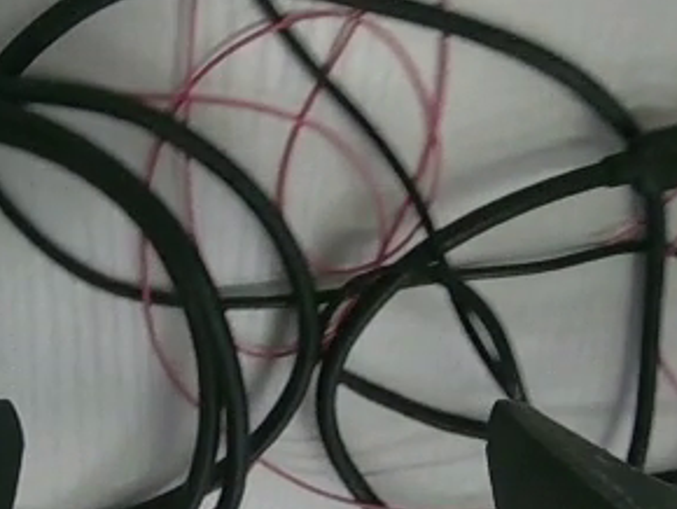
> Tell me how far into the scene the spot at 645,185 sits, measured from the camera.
23.4 centimetres
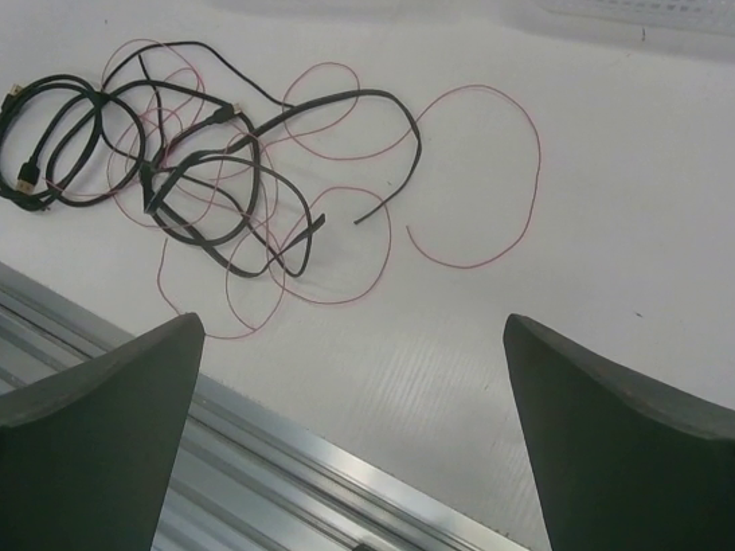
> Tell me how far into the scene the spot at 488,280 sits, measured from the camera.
41.0 centimetres
